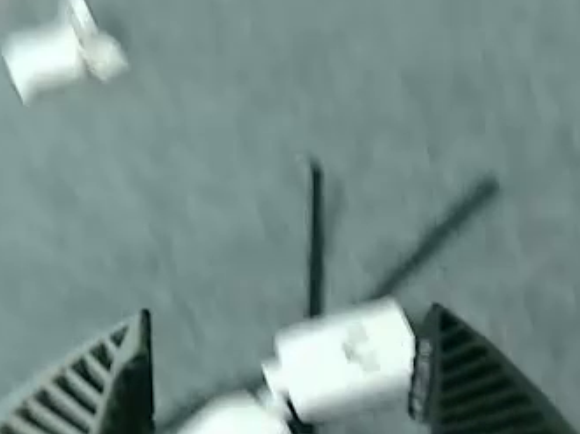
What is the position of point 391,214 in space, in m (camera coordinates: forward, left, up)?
(0.349, -0.044, 0.001)

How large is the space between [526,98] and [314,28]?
4.71 inches

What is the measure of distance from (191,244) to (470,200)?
125 millimetres

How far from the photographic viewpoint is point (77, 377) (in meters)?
0.11

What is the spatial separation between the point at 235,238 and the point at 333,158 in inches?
2.40

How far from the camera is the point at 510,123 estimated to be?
1.197 feet

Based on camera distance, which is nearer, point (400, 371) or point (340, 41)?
point (400, 371)

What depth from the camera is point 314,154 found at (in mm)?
377

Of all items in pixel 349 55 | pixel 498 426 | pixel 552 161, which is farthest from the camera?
pixel 349 55

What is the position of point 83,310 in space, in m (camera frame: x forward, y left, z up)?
(0.351, 0.093, -0.042)

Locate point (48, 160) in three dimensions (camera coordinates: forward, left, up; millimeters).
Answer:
(410, 128, 30)

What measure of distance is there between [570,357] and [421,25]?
0.19 m

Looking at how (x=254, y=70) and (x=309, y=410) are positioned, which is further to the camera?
(x=254, y=70)

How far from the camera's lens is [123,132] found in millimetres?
411

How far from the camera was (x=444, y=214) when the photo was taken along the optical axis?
0.34 m

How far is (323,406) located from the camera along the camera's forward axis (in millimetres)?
290

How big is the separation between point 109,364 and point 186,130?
0.981ft

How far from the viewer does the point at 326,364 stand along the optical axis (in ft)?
0.95

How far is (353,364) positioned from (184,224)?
0.12 meters

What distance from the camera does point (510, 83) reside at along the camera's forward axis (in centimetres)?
37.8

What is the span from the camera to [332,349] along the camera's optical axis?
292 millimetres

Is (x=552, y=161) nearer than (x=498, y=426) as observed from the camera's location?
No

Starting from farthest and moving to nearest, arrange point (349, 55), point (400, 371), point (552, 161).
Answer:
point (349, 55) → point (552, 161) → point (400, 371)
